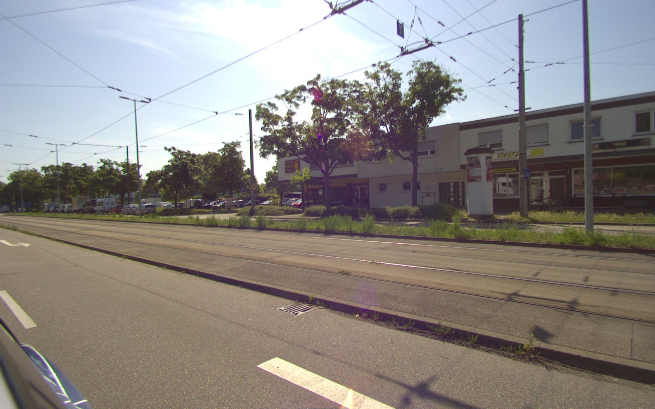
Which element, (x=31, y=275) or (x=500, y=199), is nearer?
(x=31, y=275)

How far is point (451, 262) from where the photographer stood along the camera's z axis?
24.3 ft

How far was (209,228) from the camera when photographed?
19416 mm

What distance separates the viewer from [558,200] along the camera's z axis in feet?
73.4

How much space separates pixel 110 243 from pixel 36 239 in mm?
7273

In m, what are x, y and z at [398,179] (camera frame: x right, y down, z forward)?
(7.39, -2.29, 33.13)

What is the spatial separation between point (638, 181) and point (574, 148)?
7.90 m

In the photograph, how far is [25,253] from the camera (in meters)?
11.8

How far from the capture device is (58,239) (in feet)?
53.5

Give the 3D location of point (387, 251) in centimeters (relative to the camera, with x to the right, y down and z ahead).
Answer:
(181, 128, 944)

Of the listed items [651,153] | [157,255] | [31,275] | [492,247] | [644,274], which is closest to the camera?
[644,274]

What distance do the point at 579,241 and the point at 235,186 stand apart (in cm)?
4459

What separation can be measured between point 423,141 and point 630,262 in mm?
23413

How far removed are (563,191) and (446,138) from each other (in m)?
9.22

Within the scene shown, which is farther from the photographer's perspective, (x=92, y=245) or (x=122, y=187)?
(x=122, y=187)

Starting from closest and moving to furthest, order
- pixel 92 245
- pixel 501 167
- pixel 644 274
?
pixel 644 274 < pixel 92 245 < pixel 501 167

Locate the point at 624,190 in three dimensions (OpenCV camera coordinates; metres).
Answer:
(19.95, -0.85, 22.46)

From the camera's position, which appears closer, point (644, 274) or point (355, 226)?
point (644, 274)

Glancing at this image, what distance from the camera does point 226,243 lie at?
12464mm

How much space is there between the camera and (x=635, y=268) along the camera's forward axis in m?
6.38

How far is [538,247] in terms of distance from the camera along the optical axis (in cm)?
894

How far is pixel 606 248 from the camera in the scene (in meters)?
8.09

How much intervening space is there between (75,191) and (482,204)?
8053 cm
